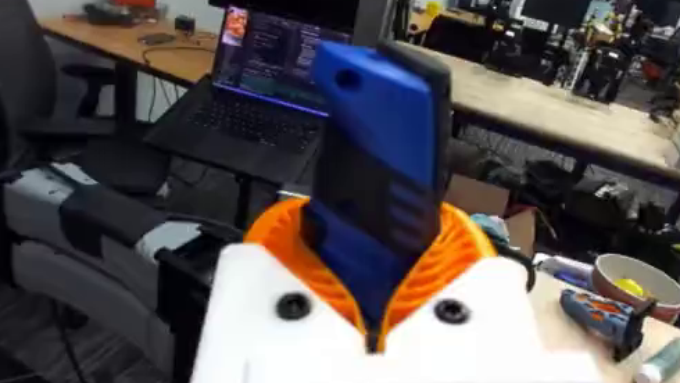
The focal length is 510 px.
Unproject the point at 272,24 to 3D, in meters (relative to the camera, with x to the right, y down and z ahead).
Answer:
(-0.147, -0.368, 1.103)

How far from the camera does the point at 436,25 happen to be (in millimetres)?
3453

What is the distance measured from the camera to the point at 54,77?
1.709 meters

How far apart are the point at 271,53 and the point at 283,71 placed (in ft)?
0.159

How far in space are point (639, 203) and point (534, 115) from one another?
1044 millimetres

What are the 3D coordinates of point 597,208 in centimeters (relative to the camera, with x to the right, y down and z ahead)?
(121.3, 8.2, 235.2)

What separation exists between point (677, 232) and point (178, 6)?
251.7 centimetres

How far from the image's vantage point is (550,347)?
0.708 metres

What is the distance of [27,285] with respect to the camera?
47.6 centimetres

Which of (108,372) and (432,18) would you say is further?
(432,18)

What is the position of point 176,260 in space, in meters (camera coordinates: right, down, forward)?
(-0.121, 0.051, 0.387)

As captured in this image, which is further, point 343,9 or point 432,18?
point 432,18

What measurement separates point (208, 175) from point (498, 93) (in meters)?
1.450

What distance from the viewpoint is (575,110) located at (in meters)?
2.259

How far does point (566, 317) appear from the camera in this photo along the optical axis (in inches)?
30.44

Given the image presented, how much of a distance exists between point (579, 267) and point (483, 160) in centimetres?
164.2

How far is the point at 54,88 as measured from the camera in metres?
1.717

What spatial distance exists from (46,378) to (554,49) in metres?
4.185

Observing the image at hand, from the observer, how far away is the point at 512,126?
1.947 m

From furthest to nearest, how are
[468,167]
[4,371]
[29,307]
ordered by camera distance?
[468,167] > [29,307] > [4,371]

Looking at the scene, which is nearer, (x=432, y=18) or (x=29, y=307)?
(x=29, y=307)

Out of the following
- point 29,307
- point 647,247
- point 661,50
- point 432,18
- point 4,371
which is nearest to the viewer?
point 4,371

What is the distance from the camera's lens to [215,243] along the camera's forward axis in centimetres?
42.1
